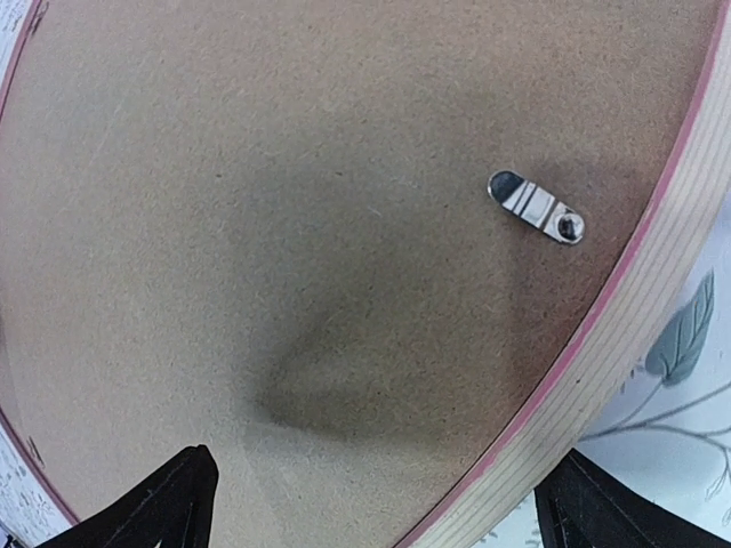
Input: how much further forward from the fingertips to the small metal clip at 521,196
In centimeters, please. Answer in a sentence.
Output: To be level with the small metal clip at 521,196, the gripper must still advance 2.2 centimetres.
Input: Does aligning the hand with the small metal clip at 521,196 involve moving right?
Output: yes
Input: In the picture from the camera on the wrist, what's the up/down difference between the small metal clip at 521,196 and the gripper's direction line in centimeters? Answer in a sentence.
Output: To line the gripper up with the small metal clip at 521,196 in its own frame, it must move 6.7 centimetres up.
